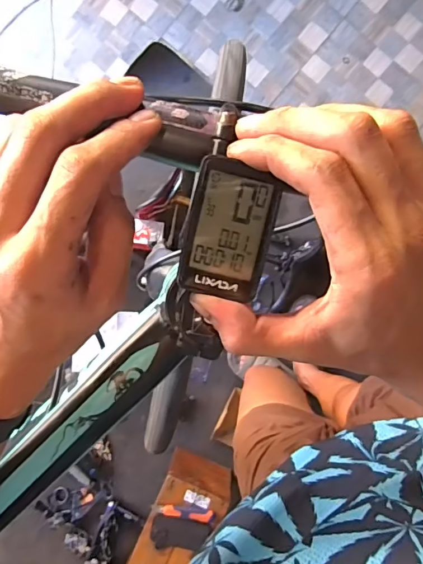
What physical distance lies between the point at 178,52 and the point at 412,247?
141.7 centimetres

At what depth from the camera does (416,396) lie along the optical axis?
250mm

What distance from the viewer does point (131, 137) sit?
7.82 inches

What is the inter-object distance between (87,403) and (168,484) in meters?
1.092

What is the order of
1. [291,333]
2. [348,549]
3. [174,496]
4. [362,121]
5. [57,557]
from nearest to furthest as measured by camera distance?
1. [362,121]
2. [291,333]
3. [348,549]
4. [174,496]
5. [57,557]

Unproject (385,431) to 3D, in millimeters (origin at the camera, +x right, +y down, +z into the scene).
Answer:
(214, 184, 549)

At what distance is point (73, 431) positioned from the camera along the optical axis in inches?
11.47

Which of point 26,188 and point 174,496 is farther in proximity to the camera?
point 174,496

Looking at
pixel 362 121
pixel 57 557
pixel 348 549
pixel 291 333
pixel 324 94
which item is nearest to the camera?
pixel 362 121

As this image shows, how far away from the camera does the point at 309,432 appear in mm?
628

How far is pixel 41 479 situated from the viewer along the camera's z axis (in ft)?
0.987

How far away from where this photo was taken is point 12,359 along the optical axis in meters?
0.230

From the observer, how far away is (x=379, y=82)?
4.443 feet

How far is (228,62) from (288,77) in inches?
37.26

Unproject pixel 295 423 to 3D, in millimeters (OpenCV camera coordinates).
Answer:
(132, 222, 697)

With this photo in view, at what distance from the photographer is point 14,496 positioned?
300mm

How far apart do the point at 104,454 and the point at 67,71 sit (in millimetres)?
1269

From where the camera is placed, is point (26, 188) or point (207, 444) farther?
point (207, 444)

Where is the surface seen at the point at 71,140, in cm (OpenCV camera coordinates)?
(-6.1, -6.1, 19.3)

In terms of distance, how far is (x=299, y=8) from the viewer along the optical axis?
136.7cm

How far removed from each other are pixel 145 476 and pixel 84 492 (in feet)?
0.673

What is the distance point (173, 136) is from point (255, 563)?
0.338 m

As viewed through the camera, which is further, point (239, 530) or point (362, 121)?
point (239, 530)
